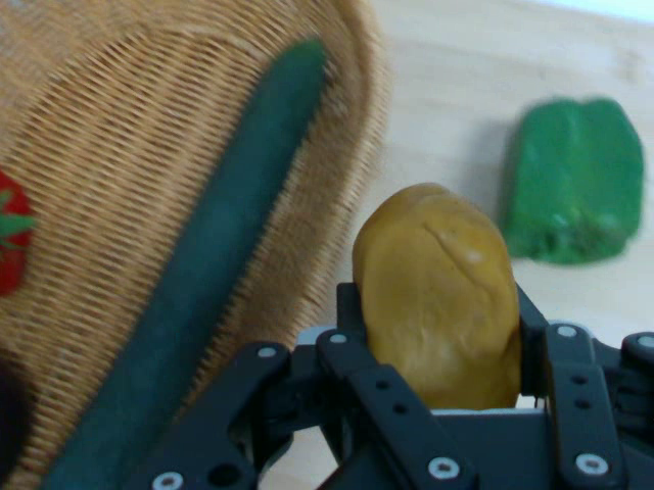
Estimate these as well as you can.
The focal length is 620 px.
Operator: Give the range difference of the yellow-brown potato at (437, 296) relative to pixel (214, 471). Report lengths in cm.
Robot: 5.6 cm.
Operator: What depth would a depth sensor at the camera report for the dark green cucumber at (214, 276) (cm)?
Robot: 30.3 cm.
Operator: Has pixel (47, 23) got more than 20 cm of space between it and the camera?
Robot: Yes.
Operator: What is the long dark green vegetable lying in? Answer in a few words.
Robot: In the woven basket.
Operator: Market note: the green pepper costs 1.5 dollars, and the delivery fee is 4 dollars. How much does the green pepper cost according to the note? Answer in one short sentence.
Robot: The green pepper costs 1.5 dollars.
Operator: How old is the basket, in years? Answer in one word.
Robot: Unknown
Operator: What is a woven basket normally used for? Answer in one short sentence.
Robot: It is normally used for holding or carrying things such as food.
